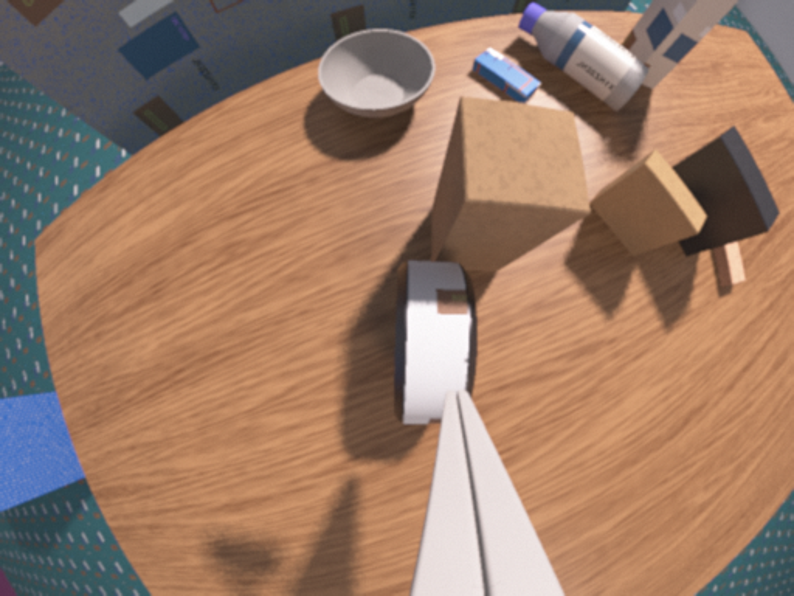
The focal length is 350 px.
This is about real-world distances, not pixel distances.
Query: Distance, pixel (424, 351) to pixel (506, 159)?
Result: 8.0 cm
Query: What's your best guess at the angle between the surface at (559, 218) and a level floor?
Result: 90°
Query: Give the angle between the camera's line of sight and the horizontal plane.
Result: 85°
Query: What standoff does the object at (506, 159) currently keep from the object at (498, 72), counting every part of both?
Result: 10.1 cm
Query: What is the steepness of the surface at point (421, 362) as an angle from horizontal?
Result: 9°
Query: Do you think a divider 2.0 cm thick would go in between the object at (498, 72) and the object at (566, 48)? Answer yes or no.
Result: yes
